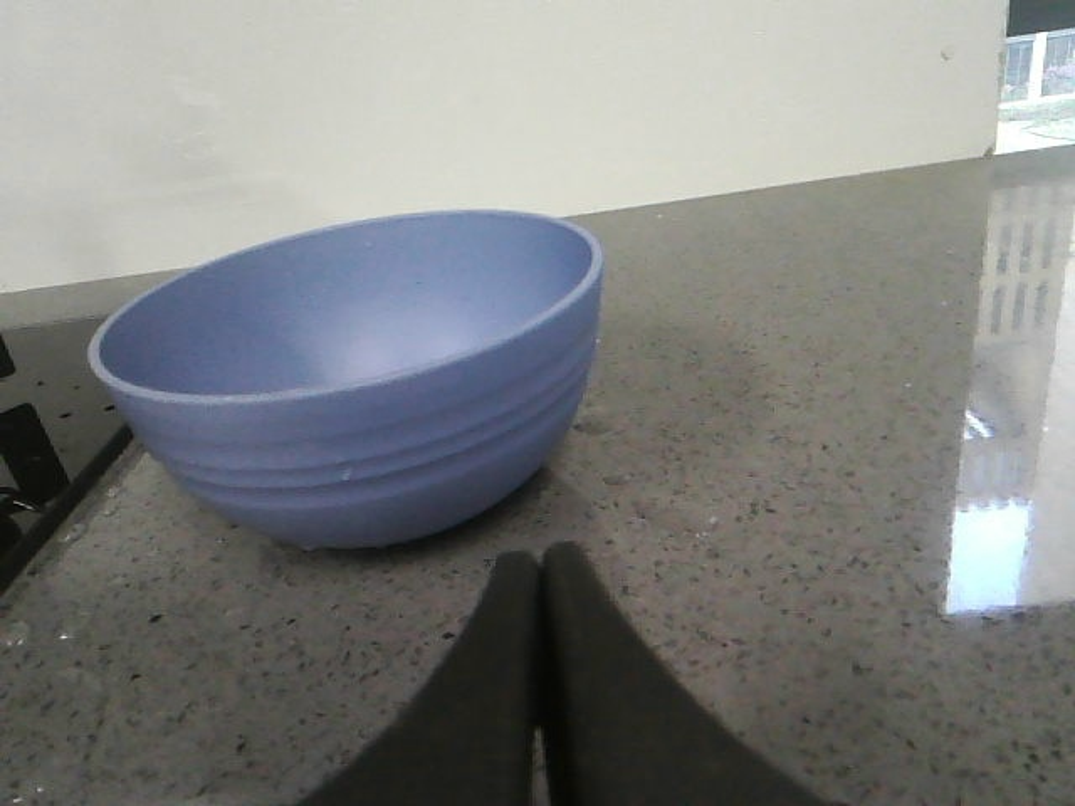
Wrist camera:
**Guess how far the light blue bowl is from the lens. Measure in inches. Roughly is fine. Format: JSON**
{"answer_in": 7}

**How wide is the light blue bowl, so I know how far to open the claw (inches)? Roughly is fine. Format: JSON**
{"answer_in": 5}

